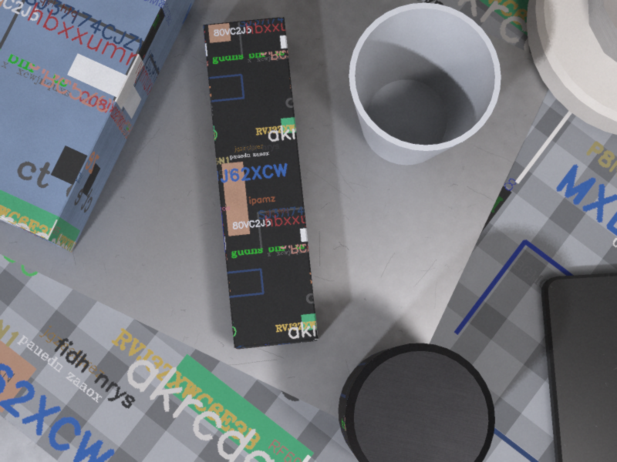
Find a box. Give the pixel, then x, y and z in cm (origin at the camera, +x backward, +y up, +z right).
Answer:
(260,183), at (-65.7, 2.7, -2.7)

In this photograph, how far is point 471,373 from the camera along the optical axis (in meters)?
0.57

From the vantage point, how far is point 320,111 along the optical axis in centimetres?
70.1

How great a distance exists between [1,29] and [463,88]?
25.7cm

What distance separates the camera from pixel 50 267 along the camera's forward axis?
0.69m

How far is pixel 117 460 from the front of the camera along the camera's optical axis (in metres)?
0.68

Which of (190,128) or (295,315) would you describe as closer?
(295,315)

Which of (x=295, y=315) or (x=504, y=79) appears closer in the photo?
(x=295, y=315)

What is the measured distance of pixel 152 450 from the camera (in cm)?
67.8

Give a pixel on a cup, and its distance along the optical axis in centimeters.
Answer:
(423, 82), 69.8 centimeters

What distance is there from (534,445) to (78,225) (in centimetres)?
29.5

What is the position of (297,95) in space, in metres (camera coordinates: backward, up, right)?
(-0.702, 0.082, -0.007)

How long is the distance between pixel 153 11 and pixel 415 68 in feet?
0.51

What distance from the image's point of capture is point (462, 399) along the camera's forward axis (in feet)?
1.88

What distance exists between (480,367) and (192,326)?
17.1 cm

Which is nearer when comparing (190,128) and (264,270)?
(264,270)

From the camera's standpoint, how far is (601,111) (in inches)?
26.37

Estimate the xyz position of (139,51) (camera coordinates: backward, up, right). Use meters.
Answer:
(-0.637, 0.098, -0.092)

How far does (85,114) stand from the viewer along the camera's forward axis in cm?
63.2
